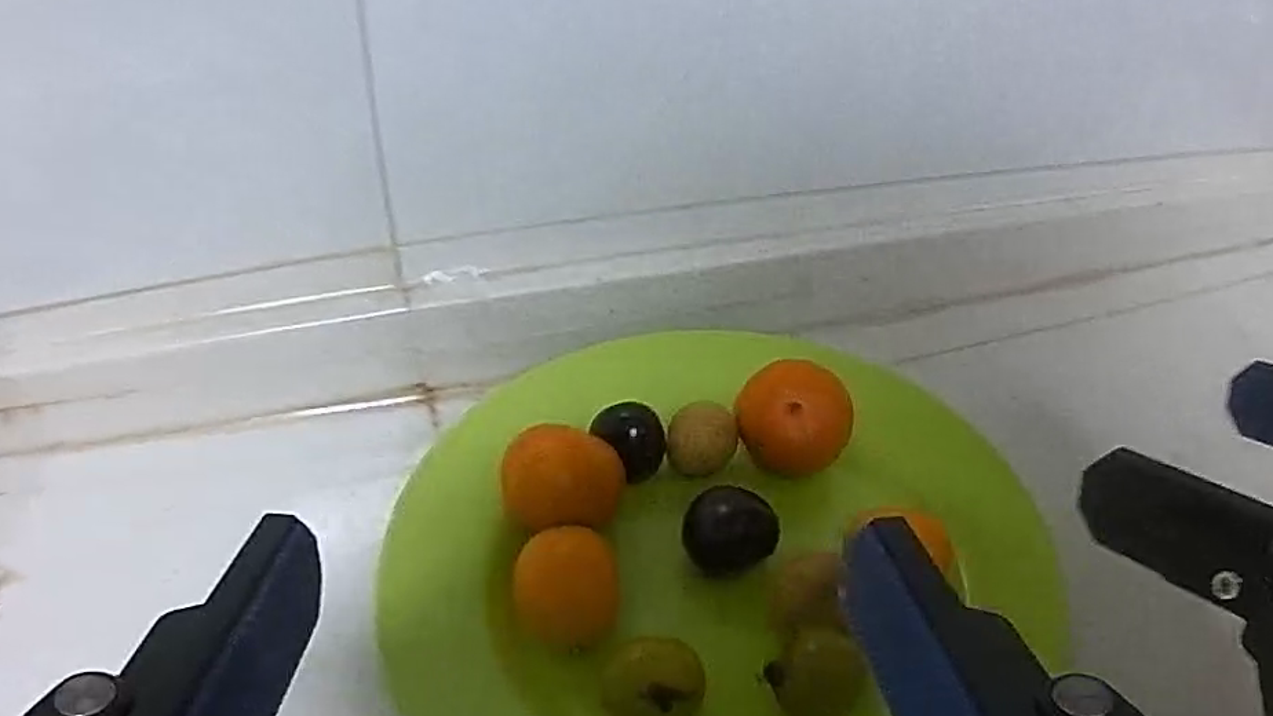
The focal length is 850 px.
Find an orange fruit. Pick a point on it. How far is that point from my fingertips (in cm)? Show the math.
Where the fingertips would meet: pixel (580, 525), depth ~ 13.1 cm
Orange fruit: pixel (795, 405), depth ~ 27.9 cm
Forward = object depth - fingertip depth = 27.9 - 13.1 = 14.8 cm
Right of the fingertips ~ 7.3 cm
Down from the fingertips ~ -0.1 cm
Distance = sqrt(forward**2 + right**2 + down**2) = sqrt(14.8**2 + 7.3**2 + (-0.1)**2) = 16.5 cm
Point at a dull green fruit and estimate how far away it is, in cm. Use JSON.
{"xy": [657, 679], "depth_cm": 20.7}
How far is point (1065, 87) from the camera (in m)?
0.339
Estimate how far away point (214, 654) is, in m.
0.080
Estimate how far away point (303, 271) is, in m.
0.311
